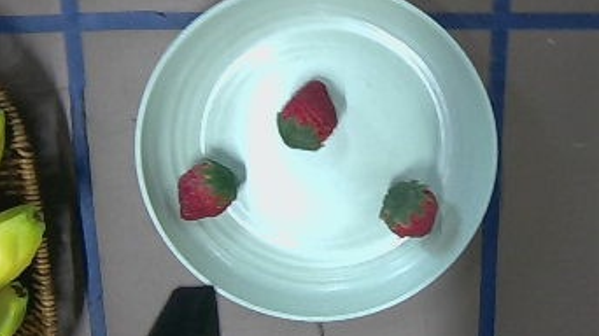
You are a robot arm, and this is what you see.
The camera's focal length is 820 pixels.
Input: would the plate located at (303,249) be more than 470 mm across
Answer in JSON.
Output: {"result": false}
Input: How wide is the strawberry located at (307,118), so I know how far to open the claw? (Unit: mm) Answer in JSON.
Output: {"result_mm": 35}
